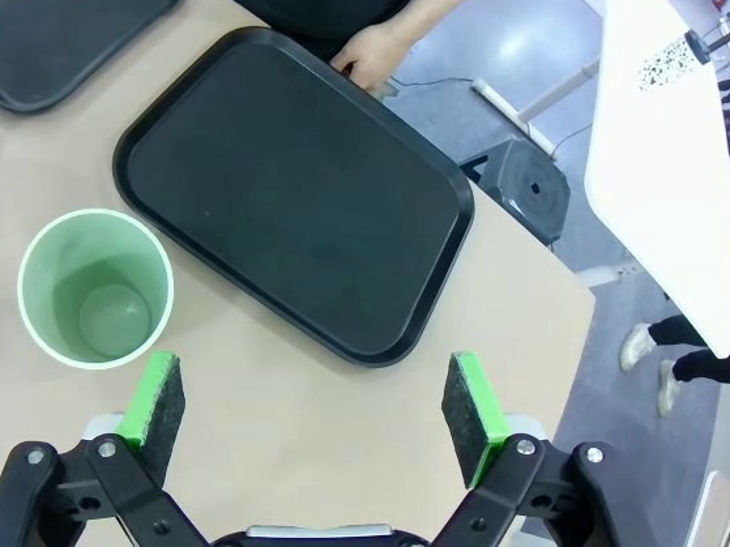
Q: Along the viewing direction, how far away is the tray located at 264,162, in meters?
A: ~0.461 m.
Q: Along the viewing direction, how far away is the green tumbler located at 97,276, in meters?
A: ~0.351 m.
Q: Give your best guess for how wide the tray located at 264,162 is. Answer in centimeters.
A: ~34.4 cm.
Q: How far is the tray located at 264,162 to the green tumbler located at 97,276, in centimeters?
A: ~19.7 cm.
